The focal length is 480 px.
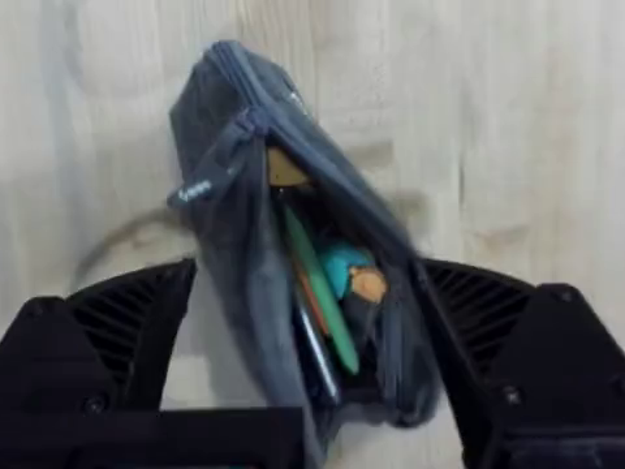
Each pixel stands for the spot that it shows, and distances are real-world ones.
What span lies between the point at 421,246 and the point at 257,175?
145mm

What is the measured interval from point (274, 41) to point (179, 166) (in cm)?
9.6

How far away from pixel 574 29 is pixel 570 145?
0.07 meters

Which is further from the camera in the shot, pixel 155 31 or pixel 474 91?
pixel 474 91

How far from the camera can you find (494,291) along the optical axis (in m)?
0.15

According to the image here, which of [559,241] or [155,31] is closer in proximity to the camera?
[155,31]

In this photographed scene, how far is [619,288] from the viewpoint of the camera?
0.34m

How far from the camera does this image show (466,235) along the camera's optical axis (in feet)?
1.05

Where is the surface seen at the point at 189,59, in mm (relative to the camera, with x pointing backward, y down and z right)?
(-285, -106, -75)

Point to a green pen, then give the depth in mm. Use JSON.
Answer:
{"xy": [330, 313], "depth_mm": 277}

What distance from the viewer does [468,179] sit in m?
0.32

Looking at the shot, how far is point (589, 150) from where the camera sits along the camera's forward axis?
12.71 inches

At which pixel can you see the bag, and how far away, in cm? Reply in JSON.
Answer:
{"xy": [253, 235], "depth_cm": 22.9}

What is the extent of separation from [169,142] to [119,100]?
3.8 centimetres

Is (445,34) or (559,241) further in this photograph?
(559,241)

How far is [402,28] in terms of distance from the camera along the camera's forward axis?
29.6cm

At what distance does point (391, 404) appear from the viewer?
0.928ft

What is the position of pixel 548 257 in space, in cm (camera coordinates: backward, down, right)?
(-33.1, 1.6, 16.1)

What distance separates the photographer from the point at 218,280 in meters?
0.29
